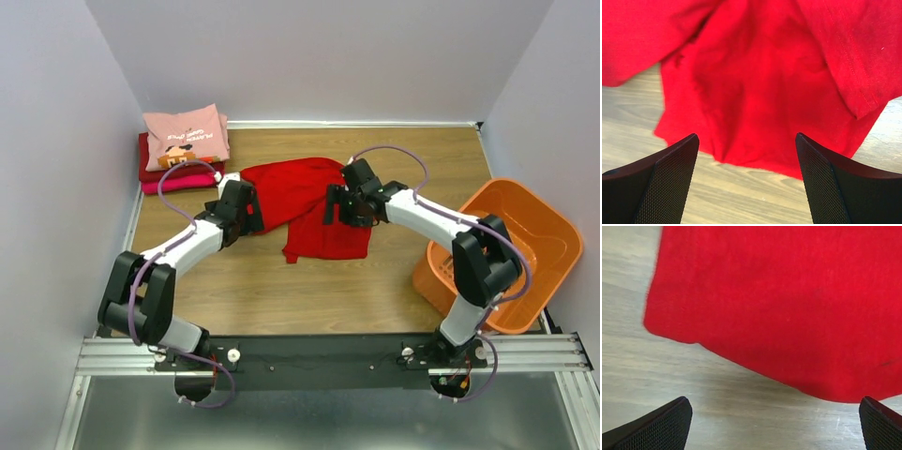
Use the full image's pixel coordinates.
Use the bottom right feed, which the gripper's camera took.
The approach-axis offset between the TCP and the red cloth near [846, 294] is 7.2 cm.
Relative to my fingers, the red cloth near [846, 294] is on my right.
